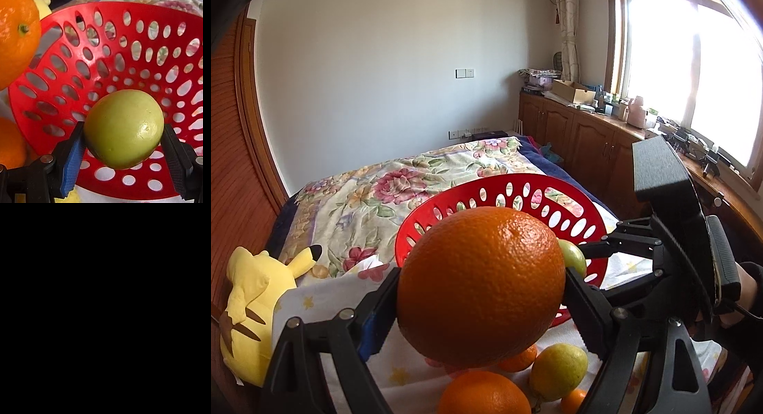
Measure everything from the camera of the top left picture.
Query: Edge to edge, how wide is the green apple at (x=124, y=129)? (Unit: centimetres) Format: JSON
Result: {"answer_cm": 4.7}
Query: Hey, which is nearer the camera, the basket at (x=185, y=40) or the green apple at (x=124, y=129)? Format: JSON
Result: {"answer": "green apple"}
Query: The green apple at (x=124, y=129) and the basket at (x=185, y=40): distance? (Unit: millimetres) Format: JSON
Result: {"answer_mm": 174}
